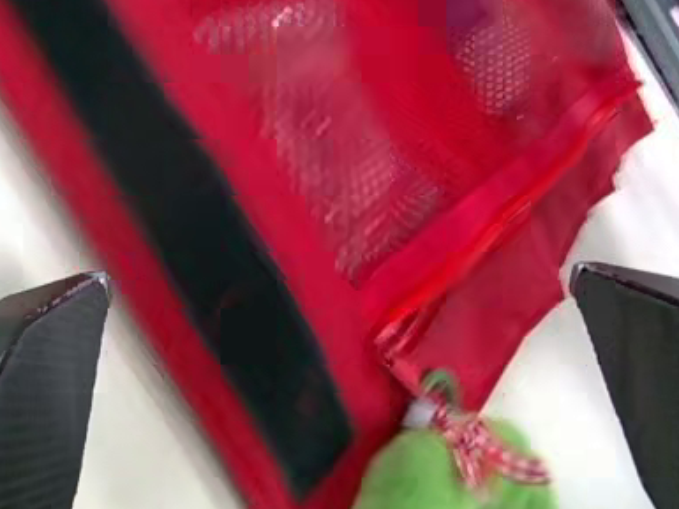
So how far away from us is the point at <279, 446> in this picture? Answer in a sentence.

Along the camera's viewing axis, the point at <279, 446> is 5.5 in out.

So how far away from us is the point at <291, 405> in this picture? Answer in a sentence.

Along the camera's viewing axis, the point at <291, 405> is 5.7 in out.

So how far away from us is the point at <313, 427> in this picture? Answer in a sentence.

Along the camera's viewing axis, the point at <313, 427> is 5.7 in out.

